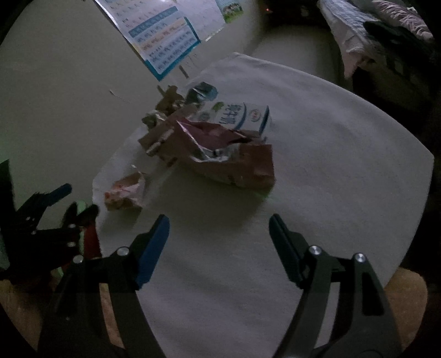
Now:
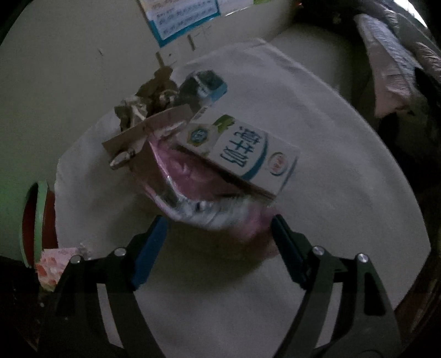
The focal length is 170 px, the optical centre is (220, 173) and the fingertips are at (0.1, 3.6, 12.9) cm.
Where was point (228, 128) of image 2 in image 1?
[221, 108]
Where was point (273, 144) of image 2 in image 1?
[250, 107]
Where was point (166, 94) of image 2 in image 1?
[177, 103]
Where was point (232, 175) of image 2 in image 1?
[229, 129]
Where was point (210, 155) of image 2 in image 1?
[214, 123]
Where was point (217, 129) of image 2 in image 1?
[214, 111]
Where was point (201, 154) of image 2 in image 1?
[209, 122]
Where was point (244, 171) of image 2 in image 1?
[235, 125]
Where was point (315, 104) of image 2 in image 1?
[285, 83]
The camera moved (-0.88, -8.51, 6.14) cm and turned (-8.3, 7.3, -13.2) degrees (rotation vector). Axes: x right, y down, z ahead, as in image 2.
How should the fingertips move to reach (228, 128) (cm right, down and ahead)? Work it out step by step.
Same point in image 1: (221, 108)
Lens distortion: too large to triangulate
Estimated depth ~ 15.5 cm
Right of the camera = (x - centre x) * depth / focal length = (228 - 220) * 15.5 / 170 = 0.7 cm
Down from the camera = (y - centre y) * depth / focal length = (128 - 173) * 15.5 / 170 = -4.1 cm
From the fingertips = (right, down, depth) - fingertips = (0.7, -4.1, 15.5) - (0.1, 3.6, 12.9) = (0.6, -7.7, 2.6) cm
Between the fingers? no
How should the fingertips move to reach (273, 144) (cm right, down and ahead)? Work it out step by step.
Same point in image 1: (250, 107)
Lens distortion: too large to triangulate
Estimated depth ~ 14.2 cm
Right of the camera ~ 4.7 cm
Down from the camera ~ -2.6 cm
From the fingertips = (right, down, depth) - fingertips = (4.7, -2.6, 14.2) - (0.1, 3.6, 12.9) = (4.6, -6.2, 1.3) cm
Between the fingers? no
